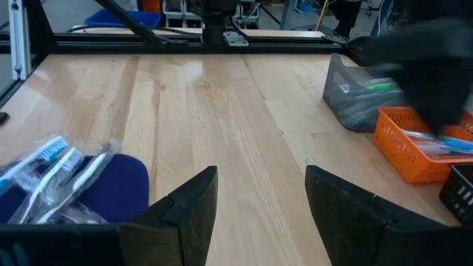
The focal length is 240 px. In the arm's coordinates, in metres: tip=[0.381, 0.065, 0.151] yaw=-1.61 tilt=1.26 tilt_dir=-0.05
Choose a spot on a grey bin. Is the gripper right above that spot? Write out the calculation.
Grey bin: at (353, 102)
Where the gripper would land: below the image
Gap right in the image ≈ 0.177 m
Gap up in the image ≈ 0.256 m
Image right, in the arm's axes = (cos(yaw), sin(yaw)) = (cos(-1.61), sin(-1.61)) = (-0.039, -0.999)
Image up, in the arm's axes = (-sin(yaw), cos(yaw)) = (0.999, -0.039)
Move = gap right · image right + gap up · image up = 0.177 · (-0.039, -0.999) + 0.256 · (0.999, -0.039) = (0.249, -0.187) m
Target = tip + move = (0.381, 0.065) + (0.249, -0.187) = (0.630, -0.122) m
Length of the move = √(0.249² + (-0.187)²) = 0.311 m
Lined up (within 0.02 m)? 0.311 ≥ 0.02, so no
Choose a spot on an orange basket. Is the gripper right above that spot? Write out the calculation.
Orange basket: at (421, 168)
Where the gripper would land: below the image
Gap right in the image ≈ 0.219 m
Gap up in the image ≈ 0.129 m
Image right, in the arm's axes = (cos(yaw), sin(yaw)) = (cos(-1.61), sin(-1.61)) = (-0.039, -0.999)
Image up, in the arm's axes = (-sin(yaw), cos(yaw)) = (0.999, -0.039)
Move = gap right · image right + gap up · image up = 0.219 · (-0.039, -0.999) + 0.129 · (0.999, -0.039) = (0.120, -0.224) m
Target = tip + move = (0.381, 0.065) + (0.120, -0.224) = (0.501, -0.159) m
Length of the move = √(0.120² + (-0.224)²) = 0.254 m
Lined up (within 0.02 m)? 0.254 ≥ 0.02, so no
